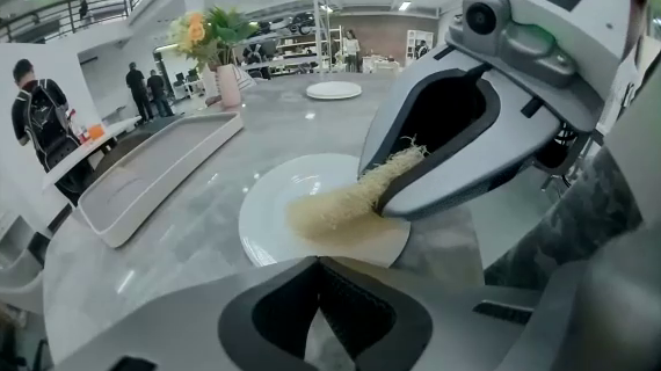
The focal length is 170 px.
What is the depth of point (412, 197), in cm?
7.5
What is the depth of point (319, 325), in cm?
9.4
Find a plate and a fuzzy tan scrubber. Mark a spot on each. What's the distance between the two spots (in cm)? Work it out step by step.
Plate: at (331, 91), depth ≈ 45.2 cm
Fuzzy tan scrubber: at (312, 216), depth ≈ 8.4 cm
Gap across the image ≈ 24.8 cm
Depth gap = 45.2 - 8.4 = 36.8 cm
Straight-line distance = √(gap across the image² + depth gap²) = √(24.8² + 36.8²) = 44.4 cm
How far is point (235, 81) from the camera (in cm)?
46.9
